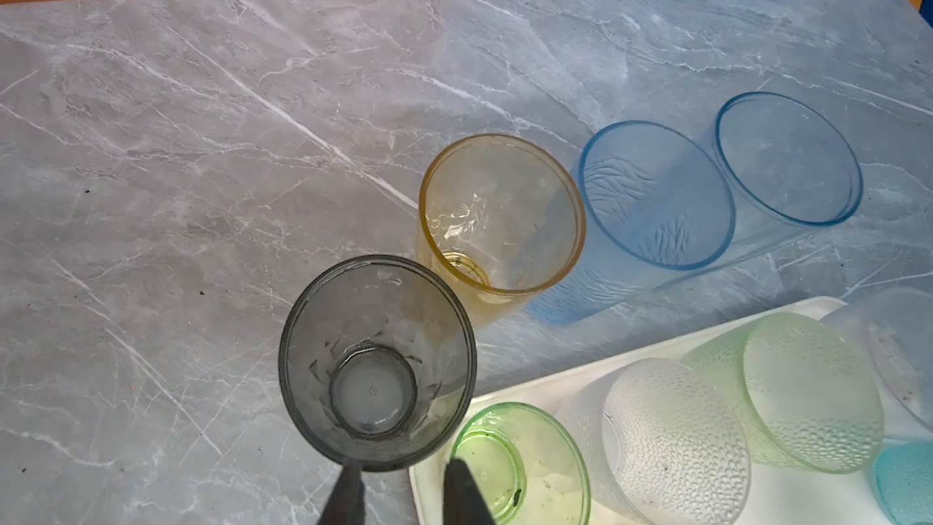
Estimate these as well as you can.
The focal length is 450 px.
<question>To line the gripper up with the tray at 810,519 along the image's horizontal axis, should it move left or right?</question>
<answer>Right.</answer>
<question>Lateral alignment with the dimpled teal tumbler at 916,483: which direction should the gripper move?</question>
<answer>Right.</answer>
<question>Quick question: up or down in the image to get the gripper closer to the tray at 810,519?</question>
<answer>Down.</answer>
